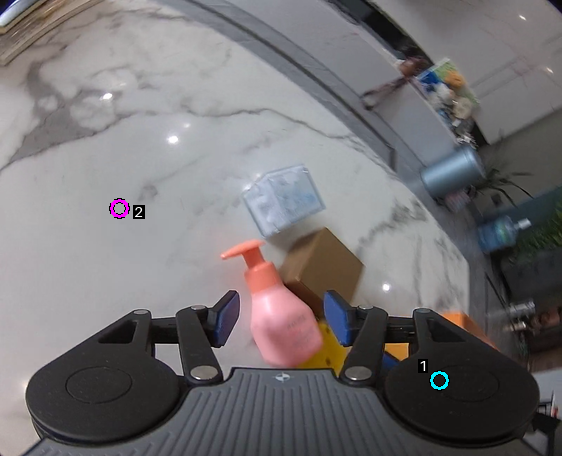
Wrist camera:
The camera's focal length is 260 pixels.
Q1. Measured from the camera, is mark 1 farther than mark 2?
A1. no

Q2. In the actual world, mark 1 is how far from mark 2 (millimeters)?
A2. Close to 218 millimeters.

